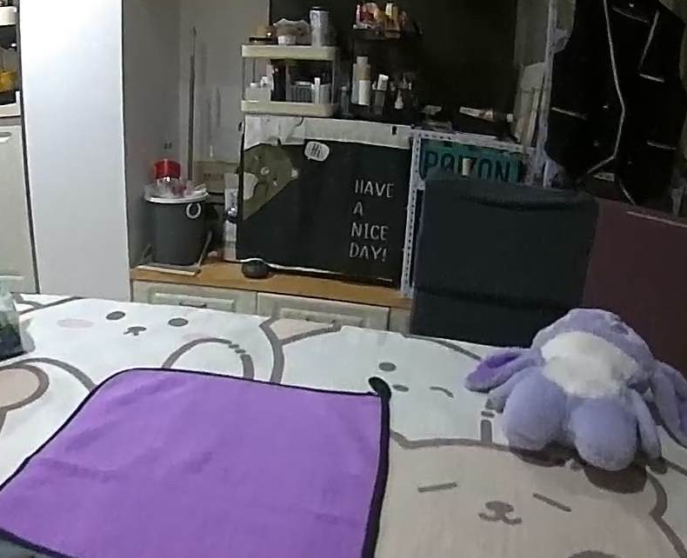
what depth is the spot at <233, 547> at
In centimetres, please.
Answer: 42.4 cm
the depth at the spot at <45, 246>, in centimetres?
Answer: 243.7 cm
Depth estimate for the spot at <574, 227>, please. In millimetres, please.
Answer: 1348 mm
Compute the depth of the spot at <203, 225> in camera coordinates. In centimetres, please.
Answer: 249.9 cm
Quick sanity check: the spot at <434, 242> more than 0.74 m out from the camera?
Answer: Yes
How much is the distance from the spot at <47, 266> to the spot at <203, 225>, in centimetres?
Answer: 67.5 cm
